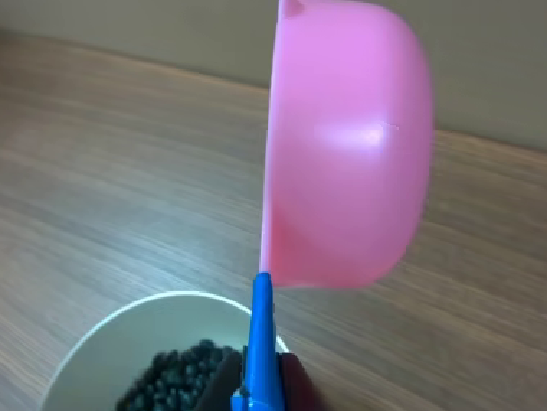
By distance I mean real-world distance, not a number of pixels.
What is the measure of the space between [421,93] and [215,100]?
446mm

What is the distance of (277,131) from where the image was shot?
0.103 meters

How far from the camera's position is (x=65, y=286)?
44.6cm

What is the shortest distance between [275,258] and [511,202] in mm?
331

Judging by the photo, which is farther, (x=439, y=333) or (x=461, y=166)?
(x=461, y=166)

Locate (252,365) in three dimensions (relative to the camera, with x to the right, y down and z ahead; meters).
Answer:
(-0.003, 0.025, 0.074)

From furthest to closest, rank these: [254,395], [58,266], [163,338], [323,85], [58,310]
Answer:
[58,266] > [58,310] > [163,338] > [323,85] > [254,395]

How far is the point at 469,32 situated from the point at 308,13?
282 mm

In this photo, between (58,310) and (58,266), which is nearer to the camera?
(58,310)

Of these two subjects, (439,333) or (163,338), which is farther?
(439,333)

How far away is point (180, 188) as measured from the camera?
0.476 metres

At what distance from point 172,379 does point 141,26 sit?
0.419m

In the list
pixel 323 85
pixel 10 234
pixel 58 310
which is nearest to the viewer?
pixel 323 85

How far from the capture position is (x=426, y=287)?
361mm

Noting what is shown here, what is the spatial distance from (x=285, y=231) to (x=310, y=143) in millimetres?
21

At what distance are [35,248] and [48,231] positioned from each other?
2.2cm

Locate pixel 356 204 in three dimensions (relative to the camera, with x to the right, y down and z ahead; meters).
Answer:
(0.018, 0.000, 0.105)

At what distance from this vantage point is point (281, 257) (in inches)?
4.34

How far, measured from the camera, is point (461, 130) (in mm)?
430

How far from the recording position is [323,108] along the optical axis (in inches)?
4.03

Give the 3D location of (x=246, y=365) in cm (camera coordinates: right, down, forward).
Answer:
(-0.4, 2.6, 7.5)

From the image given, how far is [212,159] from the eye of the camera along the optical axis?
486 millimetres

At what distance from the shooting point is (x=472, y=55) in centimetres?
36.0
